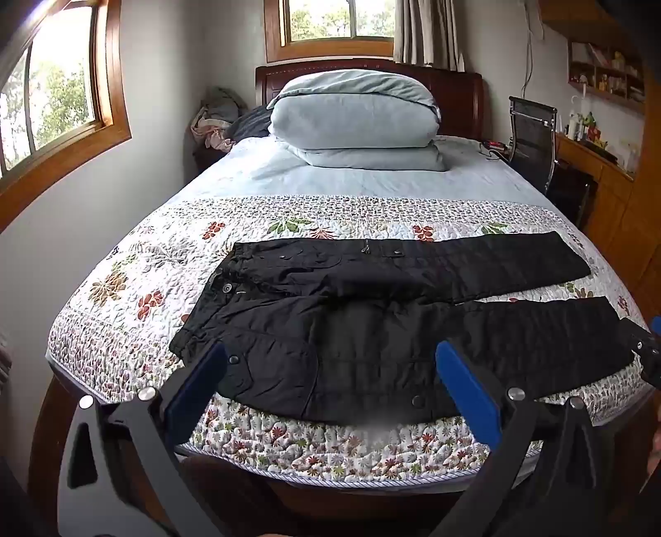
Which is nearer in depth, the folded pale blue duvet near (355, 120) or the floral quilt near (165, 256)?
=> floral quilt
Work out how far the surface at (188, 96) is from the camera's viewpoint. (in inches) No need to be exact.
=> 60
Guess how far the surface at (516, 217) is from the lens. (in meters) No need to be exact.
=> 0.68
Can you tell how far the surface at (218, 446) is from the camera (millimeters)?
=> 257
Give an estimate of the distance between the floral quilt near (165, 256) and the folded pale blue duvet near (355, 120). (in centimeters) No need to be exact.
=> 85
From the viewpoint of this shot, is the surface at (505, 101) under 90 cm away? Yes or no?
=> No
